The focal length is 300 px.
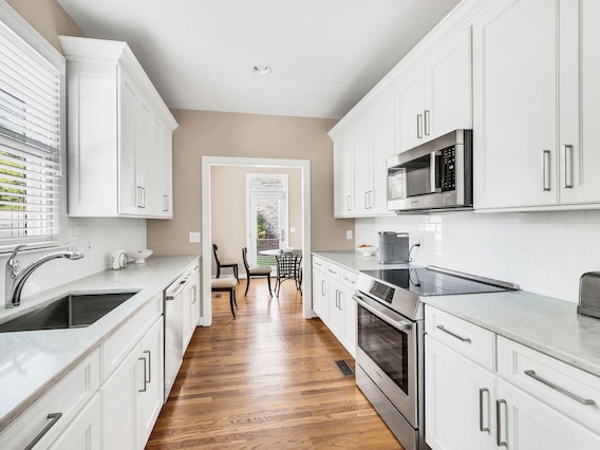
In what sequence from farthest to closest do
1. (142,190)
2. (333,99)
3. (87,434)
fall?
(333,99) > (142,190) > (87,434)

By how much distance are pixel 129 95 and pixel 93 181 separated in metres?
0.70

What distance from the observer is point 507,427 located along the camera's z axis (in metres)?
1.18

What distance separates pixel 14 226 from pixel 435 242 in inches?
111

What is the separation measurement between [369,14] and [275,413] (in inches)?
111

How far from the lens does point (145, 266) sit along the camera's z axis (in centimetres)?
277

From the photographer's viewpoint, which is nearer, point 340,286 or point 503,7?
point 503,7

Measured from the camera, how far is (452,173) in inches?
70.9

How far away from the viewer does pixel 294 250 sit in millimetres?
5734

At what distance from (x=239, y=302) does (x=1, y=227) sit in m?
3.55

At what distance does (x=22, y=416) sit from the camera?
705mm

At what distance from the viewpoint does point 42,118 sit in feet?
5.69

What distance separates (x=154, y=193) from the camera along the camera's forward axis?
113 inches

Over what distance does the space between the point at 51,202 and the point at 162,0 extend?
1.47 m

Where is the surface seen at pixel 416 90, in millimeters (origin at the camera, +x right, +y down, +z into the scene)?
(830, -962, 2207)

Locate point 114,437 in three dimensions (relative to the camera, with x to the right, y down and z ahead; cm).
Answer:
(-77, 88, 123)

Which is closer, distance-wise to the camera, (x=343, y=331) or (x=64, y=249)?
(x=64, y=249)

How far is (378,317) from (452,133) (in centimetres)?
121

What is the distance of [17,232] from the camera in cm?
154

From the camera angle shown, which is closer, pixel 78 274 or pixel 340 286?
pixel 78 274

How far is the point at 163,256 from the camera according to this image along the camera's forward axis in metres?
3.60

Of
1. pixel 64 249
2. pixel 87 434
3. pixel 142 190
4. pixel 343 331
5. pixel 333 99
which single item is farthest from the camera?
pixel 333 99

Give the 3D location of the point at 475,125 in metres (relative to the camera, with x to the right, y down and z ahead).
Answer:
(0.96, -0.54, 1.70)
